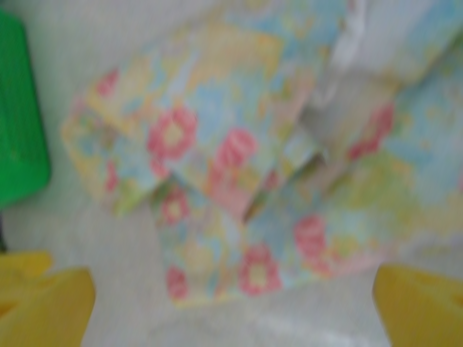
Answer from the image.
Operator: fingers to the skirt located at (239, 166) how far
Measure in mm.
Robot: 123
